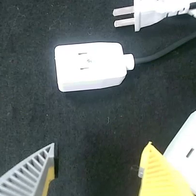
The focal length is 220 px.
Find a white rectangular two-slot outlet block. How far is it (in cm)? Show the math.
Pixel: (88, 66)
Edges: (56, 69), (134, 62)
Apparent span = sqrt((134 - 56)^2 + (69 - 62)^2) = 78 px
True span ≈ 5.6 cm
Distance from the camera = focal length * true span / apparent span = 220 * 5.6 / 78 = 15.8 cm
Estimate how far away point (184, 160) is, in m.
0.131
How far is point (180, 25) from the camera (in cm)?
17.3
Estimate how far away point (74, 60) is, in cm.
15.4
